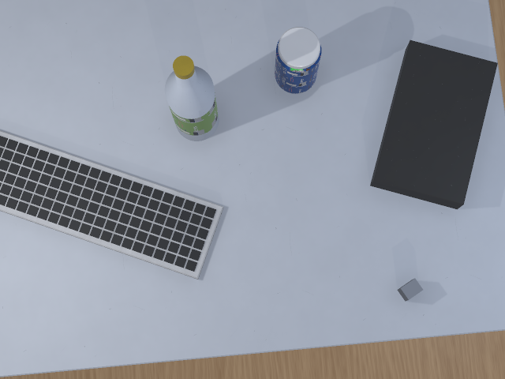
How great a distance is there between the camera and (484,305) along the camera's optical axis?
1526 mm

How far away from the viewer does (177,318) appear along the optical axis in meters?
1.524

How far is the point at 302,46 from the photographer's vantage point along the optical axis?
145.5 cm

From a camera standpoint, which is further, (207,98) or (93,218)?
(93,218)

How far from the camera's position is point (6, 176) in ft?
5.093

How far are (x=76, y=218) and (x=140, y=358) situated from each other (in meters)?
0.259

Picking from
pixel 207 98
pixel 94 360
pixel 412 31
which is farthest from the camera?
pixel 412 31

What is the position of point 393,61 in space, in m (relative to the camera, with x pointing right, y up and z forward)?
(0.248, 0.226, 1.604)

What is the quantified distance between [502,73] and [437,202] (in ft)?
2.845

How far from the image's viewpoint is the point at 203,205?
5.057ft

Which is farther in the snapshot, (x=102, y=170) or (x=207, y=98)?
(x=102, y=170)

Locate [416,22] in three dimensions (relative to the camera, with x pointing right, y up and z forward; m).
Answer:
(0.290, 0.296, 1.616)

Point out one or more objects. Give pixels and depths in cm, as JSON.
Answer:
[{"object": "jar", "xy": [297, 60], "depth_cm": 145.1}, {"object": "keyboard", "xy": [106, 206], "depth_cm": 154.5}]

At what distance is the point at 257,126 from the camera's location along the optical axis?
5.195 feet

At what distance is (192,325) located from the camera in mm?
1522

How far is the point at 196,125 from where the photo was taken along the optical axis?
4.844ft

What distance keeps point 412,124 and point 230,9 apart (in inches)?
15.14

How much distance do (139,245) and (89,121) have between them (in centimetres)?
24.0
